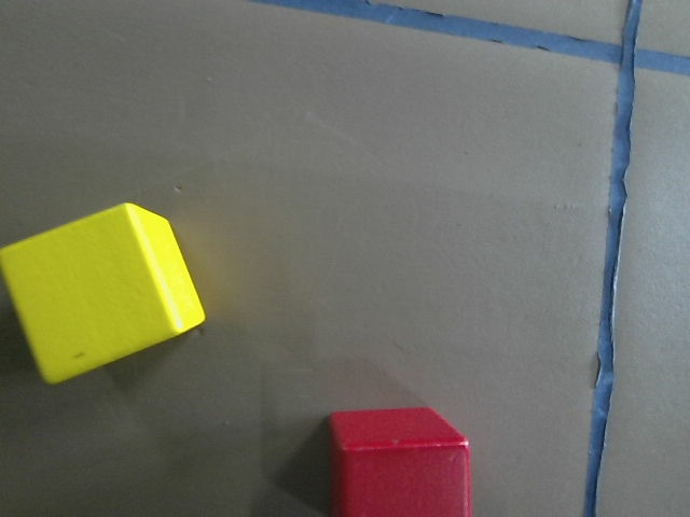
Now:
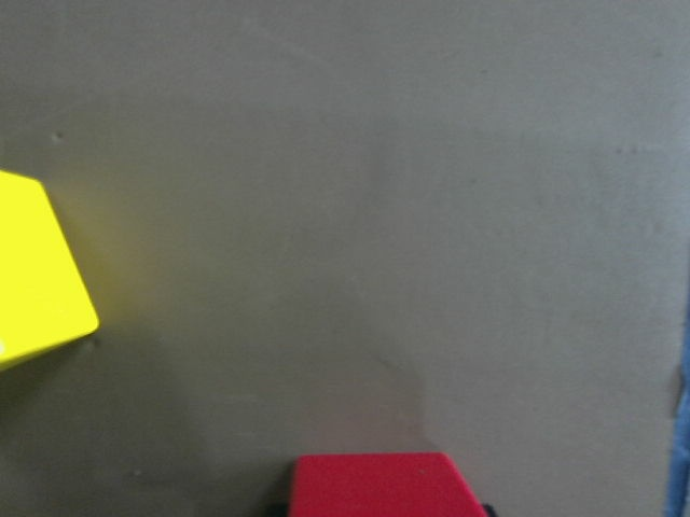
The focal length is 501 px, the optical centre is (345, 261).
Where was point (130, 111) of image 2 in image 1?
[230, 173]
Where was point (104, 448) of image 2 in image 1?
[204, 405]
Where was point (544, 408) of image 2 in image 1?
[507, 380]
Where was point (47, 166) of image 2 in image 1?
[172, 209]
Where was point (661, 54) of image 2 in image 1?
[582, 143]
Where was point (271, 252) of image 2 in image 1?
[323, 270]
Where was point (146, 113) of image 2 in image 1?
[240, 175]
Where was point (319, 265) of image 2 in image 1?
[355, 280]
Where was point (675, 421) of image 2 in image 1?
[594, 391]
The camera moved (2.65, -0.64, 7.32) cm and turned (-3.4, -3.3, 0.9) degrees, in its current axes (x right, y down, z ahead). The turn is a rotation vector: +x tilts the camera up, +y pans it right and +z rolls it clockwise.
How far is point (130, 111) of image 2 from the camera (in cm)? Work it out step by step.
Same point in image 1: (230, 173)
Lens distortion: small
With the camera's turn undone = (230, 173) rotated by (3.4, 3.3, -0.9) degrees = (257, 145)
Shift in x = 257 - 130 = 127 px
Pixels from centre = 257 - 345 = -88 px
Depth = (focal length * move right - pixels from centre * move ahead) / shift = (501 * 2.65 - (-88) * 7.32) / 127 = (1327.65 - (-644.16)) / 127 = 1971.81 / 127 = 15.5 cm
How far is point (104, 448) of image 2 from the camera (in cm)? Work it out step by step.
Same point in image 1: (204, 405)
Lens distortion: small
With the camera's turn undone = (204, 405) rotated by (3.4, 3.3, -0.9) degrees = (239, 373)
Shift in x = 239 - 104 = 135 px
Pixels from centre = 239 - 345 = -106 px
Depth = (focal length * move right - pixels from centre * move ahead) / shift = (501 * 2.65 - (-106) * 7.32) / 135 = (1327.65 - (-775.92)) / 135 = 2103.57 / 135 = 15.6 cm
